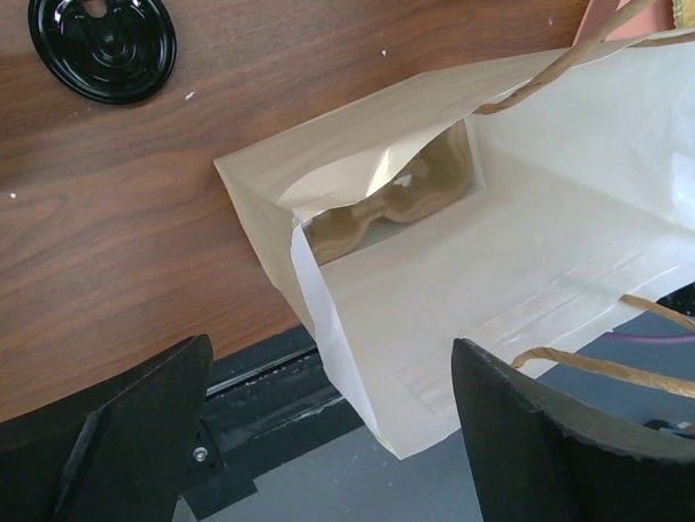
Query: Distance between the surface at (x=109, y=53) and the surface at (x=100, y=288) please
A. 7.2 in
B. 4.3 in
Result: A
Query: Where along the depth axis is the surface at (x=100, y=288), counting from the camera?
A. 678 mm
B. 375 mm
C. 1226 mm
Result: B
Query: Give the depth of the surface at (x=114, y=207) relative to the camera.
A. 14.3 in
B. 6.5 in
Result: A
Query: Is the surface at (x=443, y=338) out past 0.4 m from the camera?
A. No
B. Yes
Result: A
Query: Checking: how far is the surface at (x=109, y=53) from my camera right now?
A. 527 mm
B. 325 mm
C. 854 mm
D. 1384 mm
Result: B
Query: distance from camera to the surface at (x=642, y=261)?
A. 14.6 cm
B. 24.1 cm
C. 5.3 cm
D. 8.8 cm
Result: B
